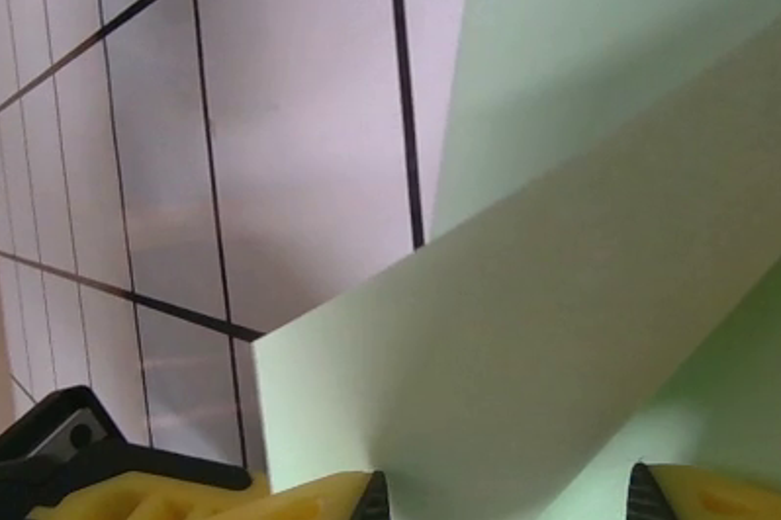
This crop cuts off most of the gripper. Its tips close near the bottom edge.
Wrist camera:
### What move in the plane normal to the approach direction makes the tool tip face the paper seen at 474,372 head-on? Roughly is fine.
left by 0 cm, up by 1 cm

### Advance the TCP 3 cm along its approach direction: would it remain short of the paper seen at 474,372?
no

